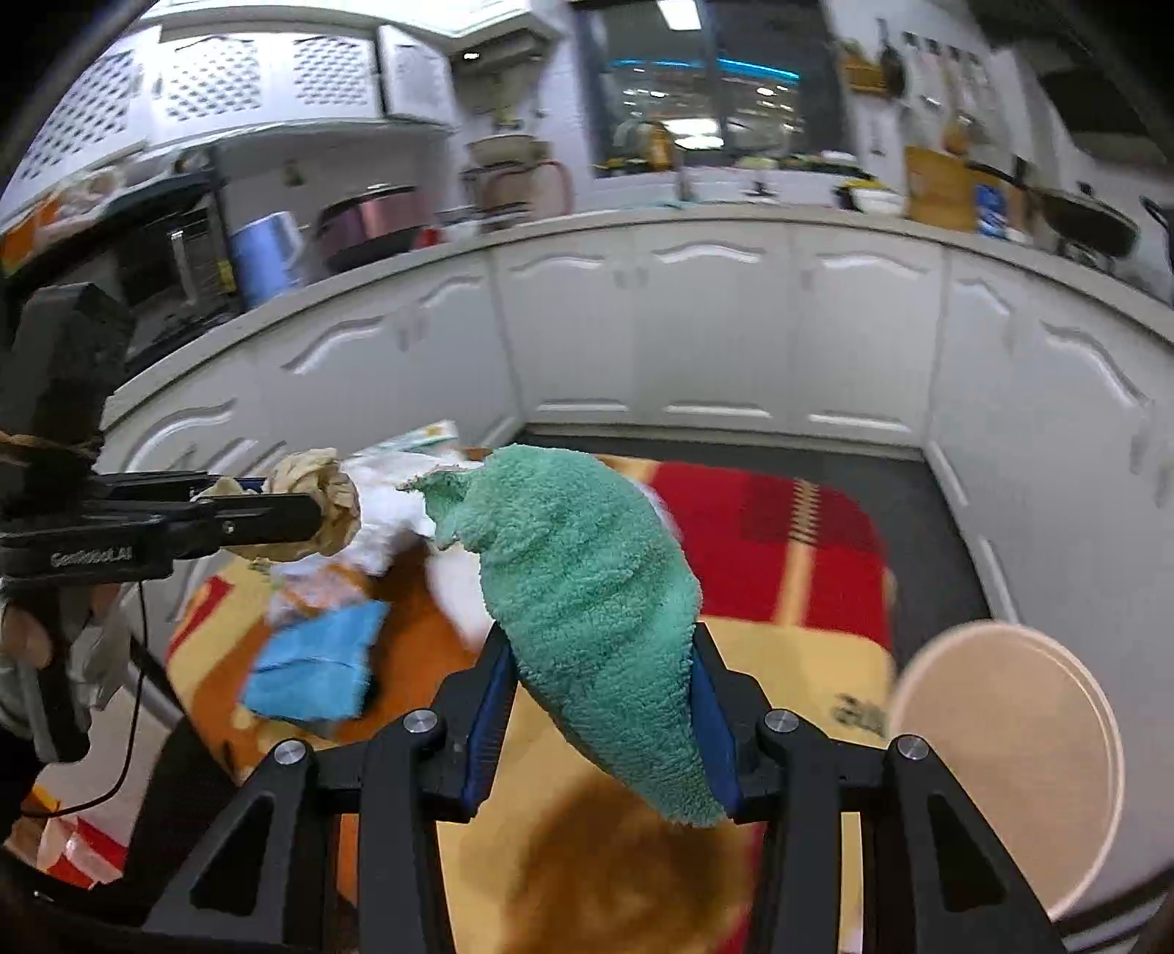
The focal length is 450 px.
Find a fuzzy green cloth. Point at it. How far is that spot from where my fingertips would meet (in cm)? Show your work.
Where the fingertips would meet: pixel (593, 646), depth ≈ 12.9 cm
Fuzzy green cloth: pixel (593, 591), depth ≈ 9.7 cm
Forward = object depth - fingertip depth = 9.7 - 12.9 = -3.2 cm
Right of the fingertips ≈ 0.0 cm
Down from the fingertips ≈ -2.2 cm
Straight-line distance = sqrt(forward^2 + right^2 + down^2) = sqrt((-3.2)^2 + 0.0^2 + (-2.2)^2) = 3.9 cm
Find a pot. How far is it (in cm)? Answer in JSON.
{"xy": [376, 223], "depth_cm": 91.1}
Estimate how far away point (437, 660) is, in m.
0.257
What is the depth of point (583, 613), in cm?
9.6
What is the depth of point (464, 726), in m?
0.075
